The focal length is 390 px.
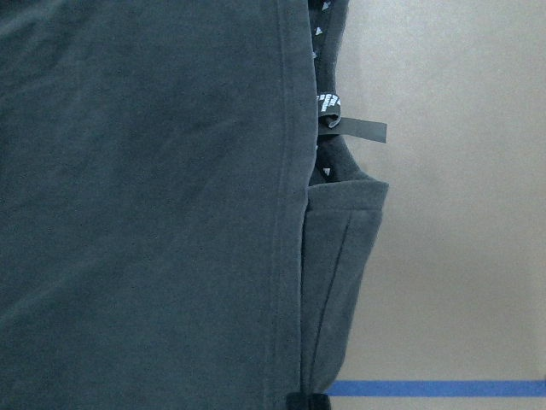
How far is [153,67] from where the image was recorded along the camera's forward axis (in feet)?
0.890

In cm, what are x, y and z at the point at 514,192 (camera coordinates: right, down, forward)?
(16.0, -0.7, 26.3)

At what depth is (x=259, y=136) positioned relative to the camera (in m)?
0.246

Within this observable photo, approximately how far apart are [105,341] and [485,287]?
0.801ft

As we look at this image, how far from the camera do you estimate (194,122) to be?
26.0 cm

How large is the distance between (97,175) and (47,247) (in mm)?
59

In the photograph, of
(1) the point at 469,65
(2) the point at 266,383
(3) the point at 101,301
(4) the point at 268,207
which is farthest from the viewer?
(1) the point at 469,65

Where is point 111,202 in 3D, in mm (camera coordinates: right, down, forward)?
(-109, -1, 265)

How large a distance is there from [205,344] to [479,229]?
19.0 cm

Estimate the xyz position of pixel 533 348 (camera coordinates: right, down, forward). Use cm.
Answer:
(16.4, 9.1, 24.8)

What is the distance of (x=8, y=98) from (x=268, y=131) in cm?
19.2

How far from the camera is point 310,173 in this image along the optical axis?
227mm

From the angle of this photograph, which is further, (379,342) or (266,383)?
(379,342)

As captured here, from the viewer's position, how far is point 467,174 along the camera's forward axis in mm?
268

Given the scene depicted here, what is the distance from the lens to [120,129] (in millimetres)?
272

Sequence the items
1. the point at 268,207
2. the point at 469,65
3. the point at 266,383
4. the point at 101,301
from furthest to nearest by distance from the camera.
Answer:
the point at 469,65
the point at 101,301
the point at 268,207
the point at 266,383

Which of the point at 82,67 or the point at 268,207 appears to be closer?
the point at 268,207

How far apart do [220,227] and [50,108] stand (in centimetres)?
15.8

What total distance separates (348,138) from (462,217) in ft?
0.305

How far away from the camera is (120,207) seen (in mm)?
263

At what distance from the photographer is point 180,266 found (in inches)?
9.58

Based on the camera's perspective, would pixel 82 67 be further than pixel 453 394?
Yes

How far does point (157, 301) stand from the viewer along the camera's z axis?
0.241 meters
